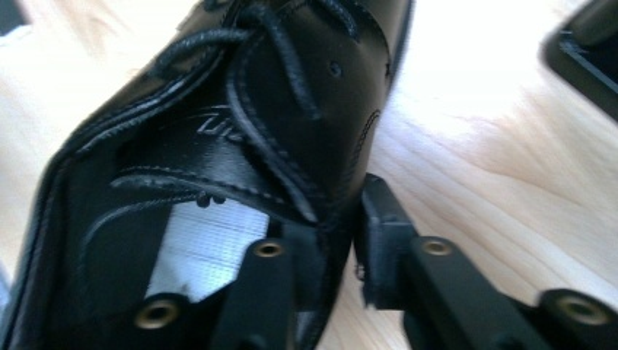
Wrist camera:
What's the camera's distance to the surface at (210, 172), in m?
Maybe 0.069 meters.
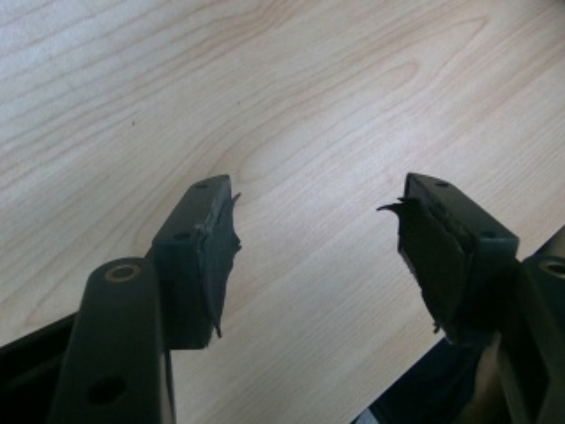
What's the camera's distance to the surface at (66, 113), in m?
Maybe 0.146 meters.
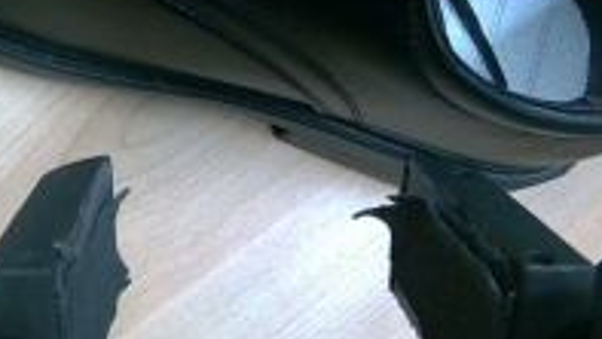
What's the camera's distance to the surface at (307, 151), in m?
Maybe 0.215 meters.
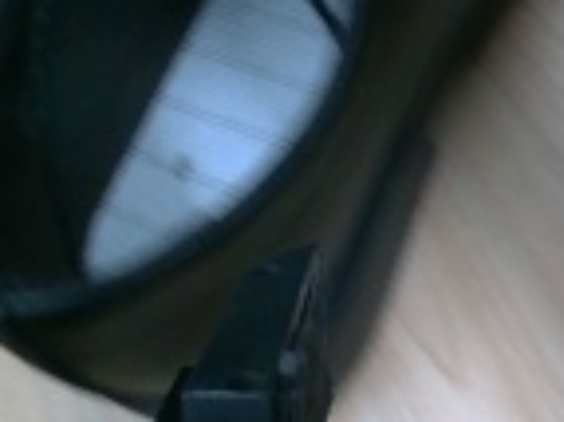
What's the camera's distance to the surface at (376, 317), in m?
Maybe 0.222 meters.
